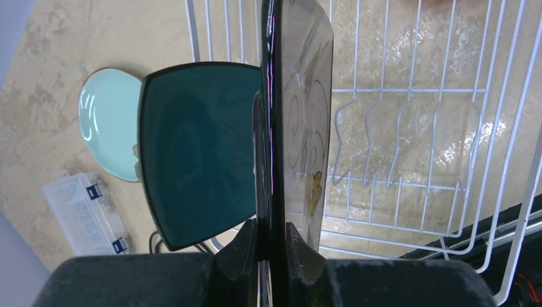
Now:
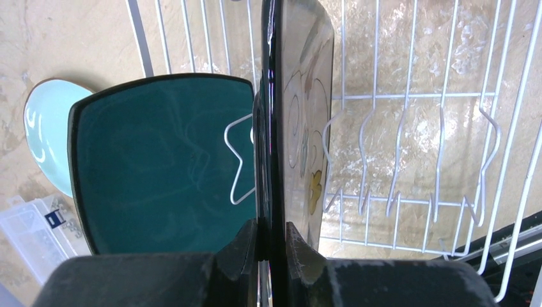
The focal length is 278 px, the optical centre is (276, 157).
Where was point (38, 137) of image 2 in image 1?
[87, 119]
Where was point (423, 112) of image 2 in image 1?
[424, 107]
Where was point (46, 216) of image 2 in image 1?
[88, 188]
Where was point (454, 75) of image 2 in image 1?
[452, 74]
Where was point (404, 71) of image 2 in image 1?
[409, 70]
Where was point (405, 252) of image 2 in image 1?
[405, 234]
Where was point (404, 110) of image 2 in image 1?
[408, 104]
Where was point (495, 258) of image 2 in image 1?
[486, 242]
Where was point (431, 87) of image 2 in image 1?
[432, 85]
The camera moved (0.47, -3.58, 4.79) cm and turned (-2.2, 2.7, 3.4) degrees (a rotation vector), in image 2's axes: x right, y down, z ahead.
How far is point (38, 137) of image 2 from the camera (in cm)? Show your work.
Same point in image 1: (87, 119)
Lens distortion: small
Without the rotation = (87, 119) rotated by (2.2, -2.7, -3.4) degrees = (64, 119)
Parallax in x = 64 - 38 = 26 px
Pixels from centre = 64 - 276 = -212 px
Depth = (focal length · move right - pixels from centre · move ahead) / parallax = (278 · 0.47 - (-212) · 4.79) / 26 = (130.66 - (-1015.48)) / 26 = 1146.14 / 26 = 44.1 cm
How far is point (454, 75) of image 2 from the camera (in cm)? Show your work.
Same point in image 1: (452, 74)
Lens distortion: small
Without the rotation = (452, 74) rotated by (2.2, -2.7, -3.4) degrees = (431, 55)
Parallax in x = 431 - 454 = -23 px
Pixels from centre = 431 - 276 = 155 px
Depth = (focal length · move right - pixels from centre · move ahead) / parallax = (278 · 0.47 - 155 · 4.79) / (-23) = (130.66 - 742.45) / (-23) = -611.79 / (-23) = 26.6 cm
